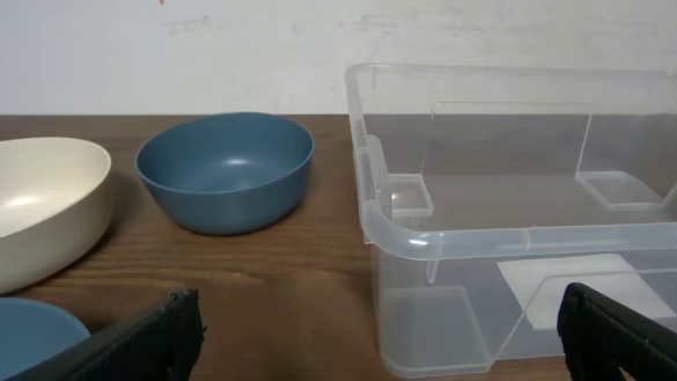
### How should I move, left or right, to get my gripper in line with the blue bowl at (222, 167)?
Left, as far as I can tell.

### how much to nudge the hand left or right for the container at (549, 177)
Use centimeters.
I'd say 21.9 centimetres right.

### Along the approach axis only, how far from the fingertips to the blue bowl at (222, 167), in centimeters?
31.8 centimetres forward.

### Forward gap along the approach axis between gripper tips and the container at (549, 177), in centimeters?
Something like 34.4 centimetres.

